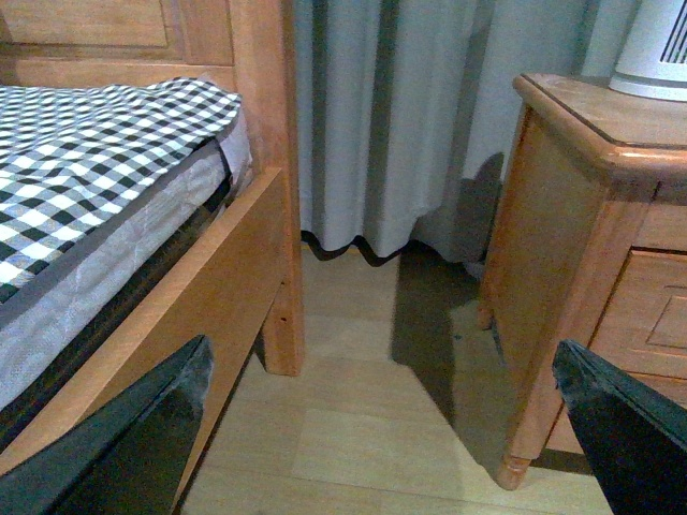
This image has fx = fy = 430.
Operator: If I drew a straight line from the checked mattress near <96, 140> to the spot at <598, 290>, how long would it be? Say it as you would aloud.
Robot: Forty-six centimetres
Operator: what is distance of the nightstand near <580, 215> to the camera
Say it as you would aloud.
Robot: Forty-two centimetres
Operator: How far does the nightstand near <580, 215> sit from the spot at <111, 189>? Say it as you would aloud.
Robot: Forty-one centimetres
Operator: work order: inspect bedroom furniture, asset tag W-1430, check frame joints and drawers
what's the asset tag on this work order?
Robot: W-1430
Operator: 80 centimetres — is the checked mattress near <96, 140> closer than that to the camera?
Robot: Yes
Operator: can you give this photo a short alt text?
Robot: a wooden bed and a wooden cabinet stand on either side of a gap with a grey-blue curtain behind.
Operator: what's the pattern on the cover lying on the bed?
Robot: black and white checks
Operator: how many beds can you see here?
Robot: just one
